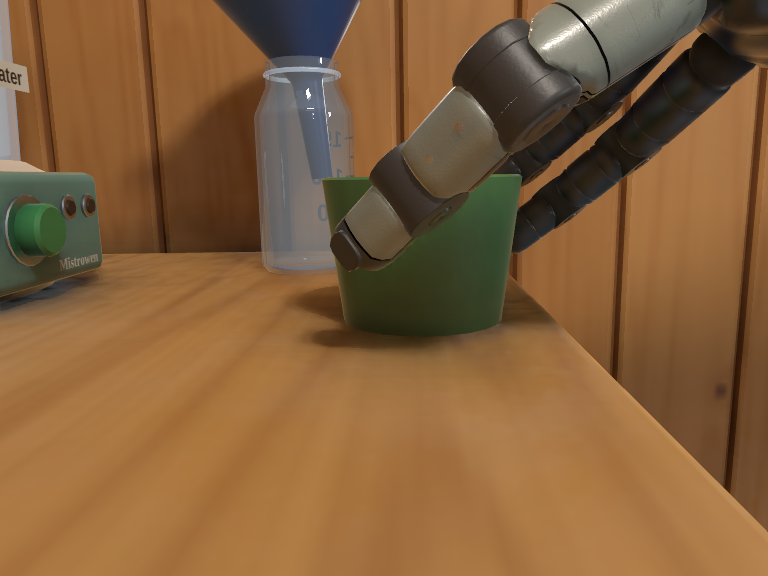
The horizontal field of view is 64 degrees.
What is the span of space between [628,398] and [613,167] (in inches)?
4.75

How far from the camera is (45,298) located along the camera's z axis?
0.900 feet

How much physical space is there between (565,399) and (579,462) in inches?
1.25

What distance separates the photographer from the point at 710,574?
3.06 inches

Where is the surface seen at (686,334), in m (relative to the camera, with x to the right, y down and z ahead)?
(0.227, 0.035, 0.458)

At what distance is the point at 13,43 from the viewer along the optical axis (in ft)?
1.450

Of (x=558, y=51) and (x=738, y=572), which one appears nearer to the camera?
(x=738, y=572)

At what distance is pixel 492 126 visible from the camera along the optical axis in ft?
0.427

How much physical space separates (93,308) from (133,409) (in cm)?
13.0

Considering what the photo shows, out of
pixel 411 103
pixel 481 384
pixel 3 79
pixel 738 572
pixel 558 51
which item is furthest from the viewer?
pixel 411 103

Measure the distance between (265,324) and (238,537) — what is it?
0.133m

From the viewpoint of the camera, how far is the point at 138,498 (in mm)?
99

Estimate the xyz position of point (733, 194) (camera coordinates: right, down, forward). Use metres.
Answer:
(0.251, -0.067, 0.438)

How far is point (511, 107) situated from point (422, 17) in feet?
1.108

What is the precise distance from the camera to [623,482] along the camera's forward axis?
101 mm

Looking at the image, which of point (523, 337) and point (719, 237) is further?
point (719, 237)

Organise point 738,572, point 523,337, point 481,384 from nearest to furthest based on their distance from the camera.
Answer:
point 738,572, point 481,384, point 523,337

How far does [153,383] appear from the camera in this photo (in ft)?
0.510

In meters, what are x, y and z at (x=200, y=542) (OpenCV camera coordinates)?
(-0.026, 0.036, 0.087)

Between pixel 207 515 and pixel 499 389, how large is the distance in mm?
77

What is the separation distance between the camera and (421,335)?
0.196 metres

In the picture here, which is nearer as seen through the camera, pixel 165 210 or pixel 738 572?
pixel 738 572

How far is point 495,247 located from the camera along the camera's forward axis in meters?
0.196
